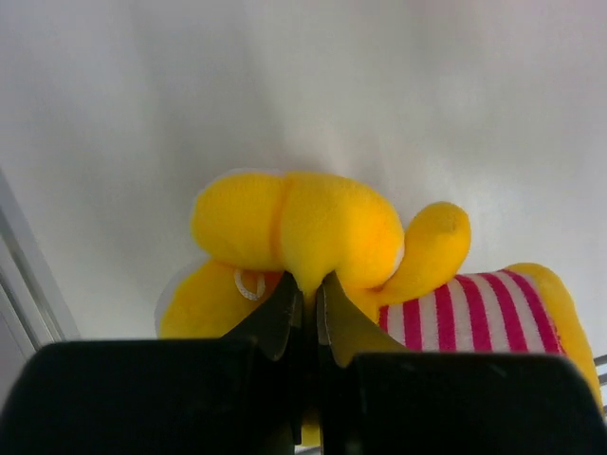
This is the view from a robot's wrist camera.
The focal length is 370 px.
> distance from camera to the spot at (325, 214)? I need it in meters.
Looks like 0.128 meters.
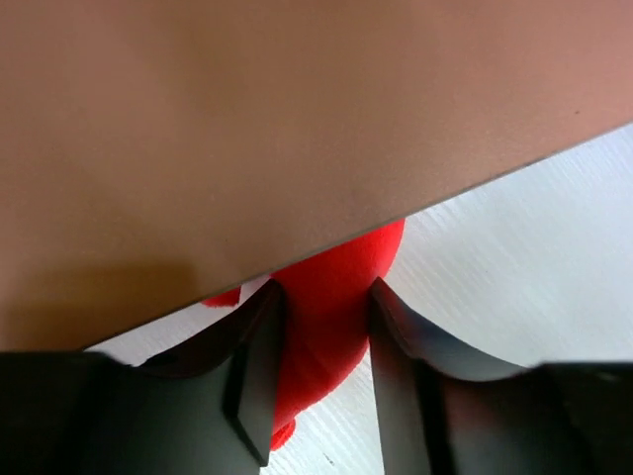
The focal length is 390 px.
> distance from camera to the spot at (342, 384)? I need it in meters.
Looks like 0.194 meters.
